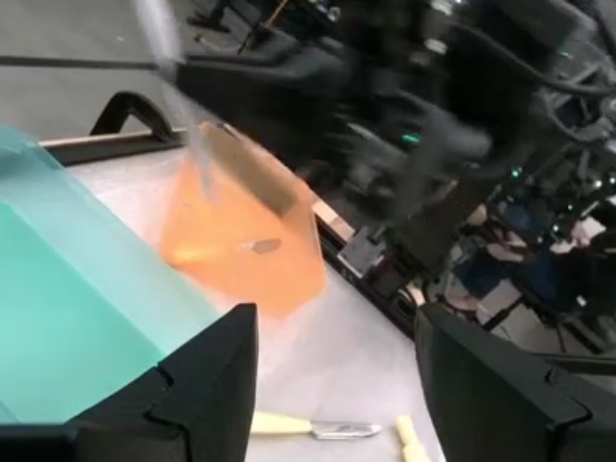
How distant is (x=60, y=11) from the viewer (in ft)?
9.200

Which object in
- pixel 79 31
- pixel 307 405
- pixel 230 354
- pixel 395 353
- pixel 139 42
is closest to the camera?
pixel 230 354

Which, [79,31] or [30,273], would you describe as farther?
[79,31]

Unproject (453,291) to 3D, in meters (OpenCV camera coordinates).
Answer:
(0.738, 0.311, 2.563)

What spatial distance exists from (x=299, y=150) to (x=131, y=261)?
28.6 centimetres

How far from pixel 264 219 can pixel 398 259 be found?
0.682 feet

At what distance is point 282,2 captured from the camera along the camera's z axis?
4.046m

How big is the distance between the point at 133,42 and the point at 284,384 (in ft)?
10.319

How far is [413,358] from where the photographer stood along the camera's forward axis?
0.715 meters

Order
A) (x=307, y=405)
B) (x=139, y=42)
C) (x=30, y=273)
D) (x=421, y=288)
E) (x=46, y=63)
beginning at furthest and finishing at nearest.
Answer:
1. (x=139, y=42)
2. (x=46, y=63)
3. (x=421, y=288)
4. (x=307, y=405)
5. (x=30, y=273)

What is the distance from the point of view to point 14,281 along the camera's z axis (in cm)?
38.1

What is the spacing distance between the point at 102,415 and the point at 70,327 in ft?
1.199

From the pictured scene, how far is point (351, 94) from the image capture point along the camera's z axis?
0.243 metres

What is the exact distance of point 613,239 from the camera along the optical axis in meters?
2.107

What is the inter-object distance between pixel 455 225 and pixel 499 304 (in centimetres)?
199.8

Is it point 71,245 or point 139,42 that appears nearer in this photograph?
point 71,245

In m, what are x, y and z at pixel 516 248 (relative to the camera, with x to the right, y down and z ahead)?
(0.903, 0.078, 2.192)

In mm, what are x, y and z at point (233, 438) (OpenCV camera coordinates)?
(-12, 34, 82)

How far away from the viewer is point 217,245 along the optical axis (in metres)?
0.563

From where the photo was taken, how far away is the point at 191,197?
621 millimetres

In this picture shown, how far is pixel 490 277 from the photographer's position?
2.392 meters

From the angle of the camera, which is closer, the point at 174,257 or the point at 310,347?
the point at 174,257

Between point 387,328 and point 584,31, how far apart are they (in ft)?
1.725
